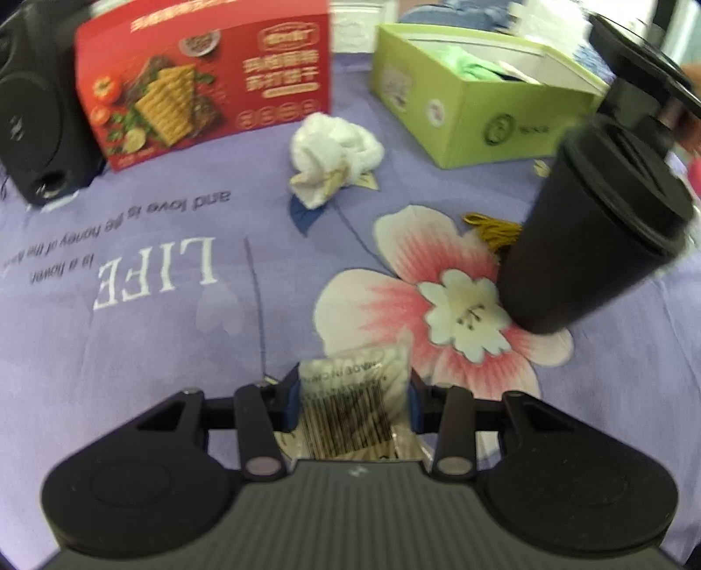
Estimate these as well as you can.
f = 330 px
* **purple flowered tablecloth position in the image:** (145, 333)
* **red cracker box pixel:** (206, 79)
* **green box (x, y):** (478, 114)
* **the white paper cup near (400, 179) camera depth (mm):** Not in frame.
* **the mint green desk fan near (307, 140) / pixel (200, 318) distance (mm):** Not found.
